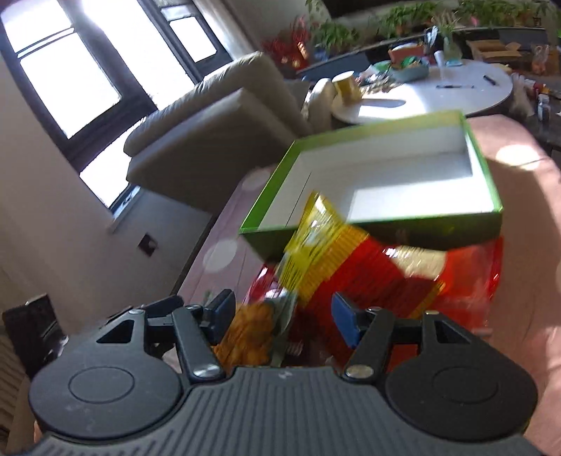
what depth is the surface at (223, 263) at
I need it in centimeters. 39.9 cm
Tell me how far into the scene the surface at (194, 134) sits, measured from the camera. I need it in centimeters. 58.8 cm
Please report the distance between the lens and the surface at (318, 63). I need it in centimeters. 200.8 cm
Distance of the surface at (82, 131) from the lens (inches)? 35.3 in
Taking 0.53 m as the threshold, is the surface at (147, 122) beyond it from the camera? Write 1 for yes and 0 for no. 1
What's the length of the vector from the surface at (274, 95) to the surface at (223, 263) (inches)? 18.4 in
